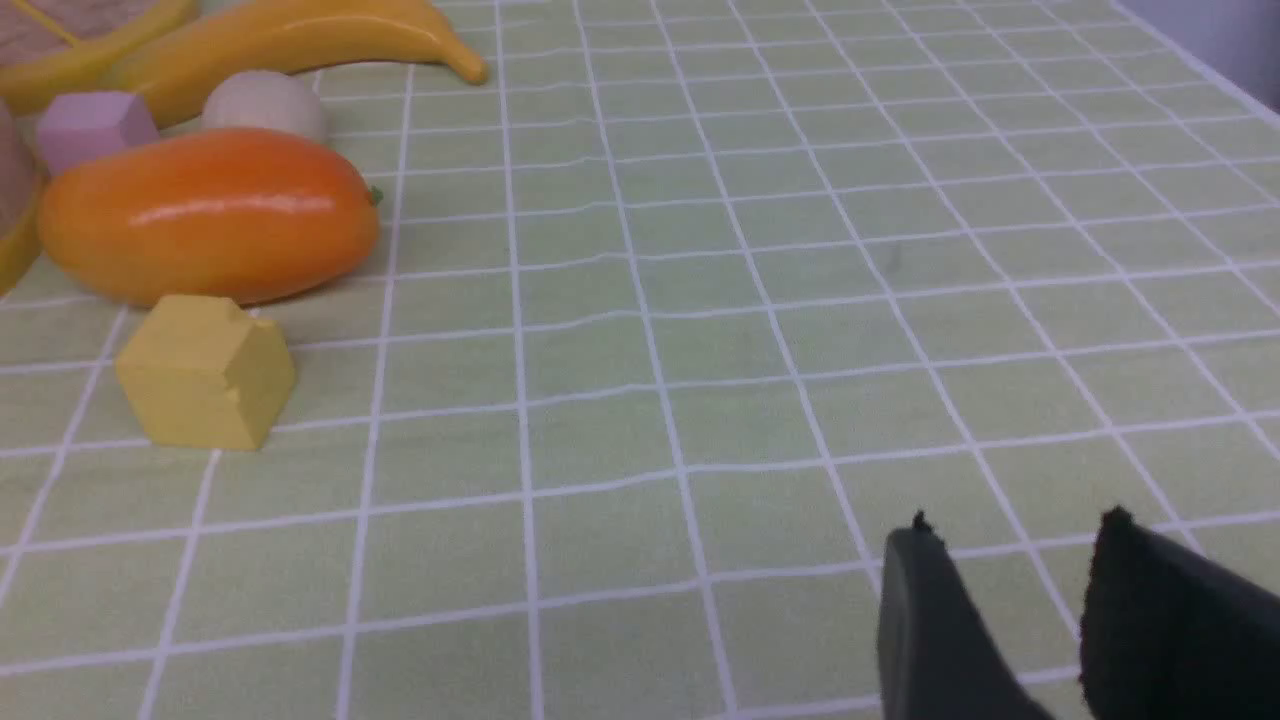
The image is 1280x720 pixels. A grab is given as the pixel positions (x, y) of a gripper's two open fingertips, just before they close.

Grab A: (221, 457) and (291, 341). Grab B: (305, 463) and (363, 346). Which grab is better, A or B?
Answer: A

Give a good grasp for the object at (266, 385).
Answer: [[118, 453], [303, 336]]

